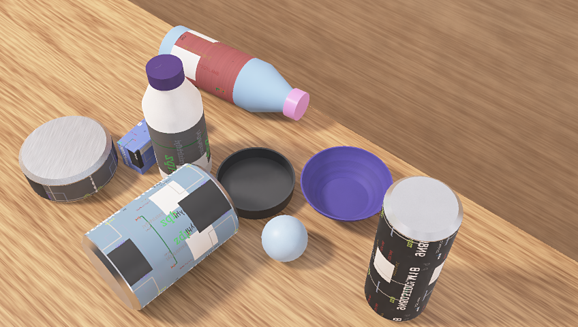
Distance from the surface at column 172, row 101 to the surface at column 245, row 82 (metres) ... 0.117
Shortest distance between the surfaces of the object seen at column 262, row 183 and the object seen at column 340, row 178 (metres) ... 0.011
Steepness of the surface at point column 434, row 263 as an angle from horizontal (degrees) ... 90
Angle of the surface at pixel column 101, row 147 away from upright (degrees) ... 89
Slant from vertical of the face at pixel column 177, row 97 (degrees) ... 26
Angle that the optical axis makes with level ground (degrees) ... 52
